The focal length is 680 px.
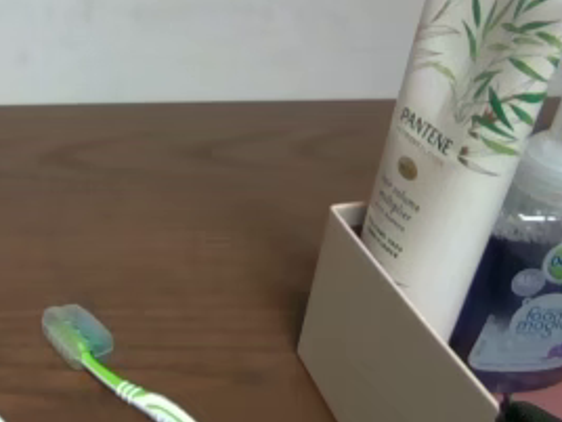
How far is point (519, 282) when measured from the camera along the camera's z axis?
12.94 inches

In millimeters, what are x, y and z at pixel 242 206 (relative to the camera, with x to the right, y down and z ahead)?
(-29, -3, 491)

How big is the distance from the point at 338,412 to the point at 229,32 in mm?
389

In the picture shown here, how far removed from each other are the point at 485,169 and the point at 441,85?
3.6 centimetres

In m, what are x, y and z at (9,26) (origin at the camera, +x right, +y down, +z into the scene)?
(-0.227, -0.156, 0.540)

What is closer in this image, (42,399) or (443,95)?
(443,95)

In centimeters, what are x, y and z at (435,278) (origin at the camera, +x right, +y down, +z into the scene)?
(5.9, 2.6, 28.4)

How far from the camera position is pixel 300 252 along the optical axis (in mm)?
452

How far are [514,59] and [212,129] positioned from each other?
1.230ft

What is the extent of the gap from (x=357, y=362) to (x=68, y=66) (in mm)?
400

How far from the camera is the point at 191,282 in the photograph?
0.41 m

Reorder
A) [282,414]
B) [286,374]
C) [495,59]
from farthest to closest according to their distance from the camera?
[286,374] → [282,414] → [495,59]

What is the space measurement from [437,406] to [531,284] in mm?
102

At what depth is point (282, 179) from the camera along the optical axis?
21.03 inches

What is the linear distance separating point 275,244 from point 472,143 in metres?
0.21

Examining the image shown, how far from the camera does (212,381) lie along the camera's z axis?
1.113ft

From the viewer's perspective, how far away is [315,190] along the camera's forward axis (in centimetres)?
52.5

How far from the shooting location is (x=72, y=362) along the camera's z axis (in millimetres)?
326

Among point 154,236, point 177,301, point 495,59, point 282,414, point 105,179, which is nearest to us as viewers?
point 495,59

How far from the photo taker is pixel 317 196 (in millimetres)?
519

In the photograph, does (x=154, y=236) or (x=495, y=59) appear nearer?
(x=495, y=59)

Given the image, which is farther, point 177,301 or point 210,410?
point 177,301

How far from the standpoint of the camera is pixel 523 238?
32.0 centimetres
